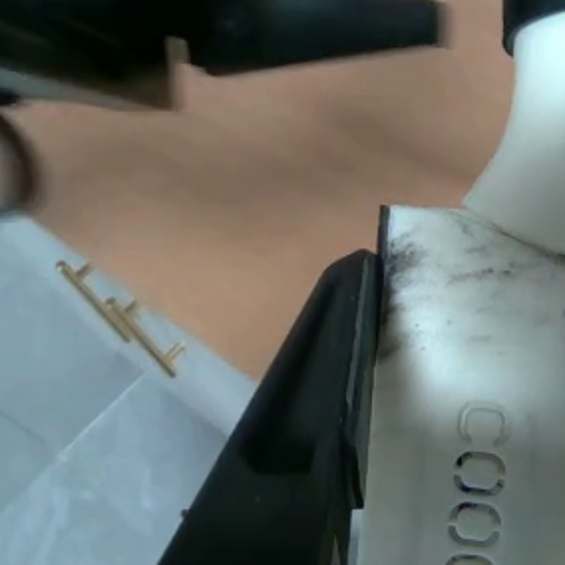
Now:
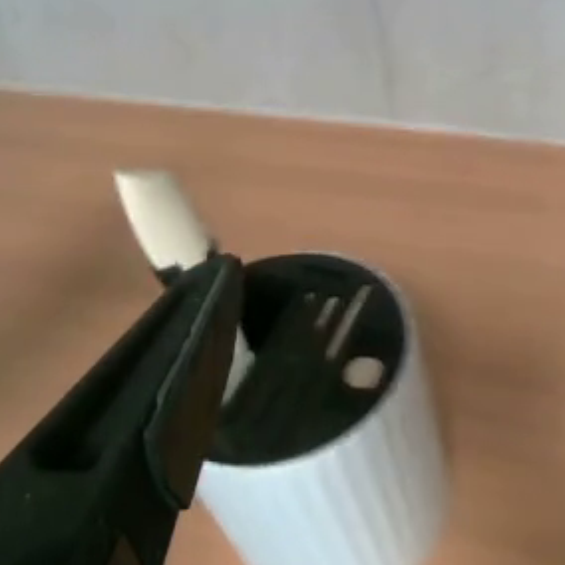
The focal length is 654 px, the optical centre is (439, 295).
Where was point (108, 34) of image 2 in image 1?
out of view
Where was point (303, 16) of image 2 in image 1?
out of view
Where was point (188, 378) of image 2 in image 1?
on the gripper
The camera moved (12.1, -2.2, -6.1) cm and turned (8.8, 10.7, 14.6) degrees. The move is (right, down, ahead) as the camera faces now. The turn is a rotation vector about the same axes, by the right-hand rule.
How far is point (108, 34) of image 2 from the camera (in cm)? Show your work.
Same point in image 1: out of view, so can't triangulate
Depth ~ 90.3 cm
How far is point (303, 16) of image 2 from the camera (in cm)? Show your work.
Same point in image 1: out of view, so can't triangulate
Depth ~ 78.6 cm
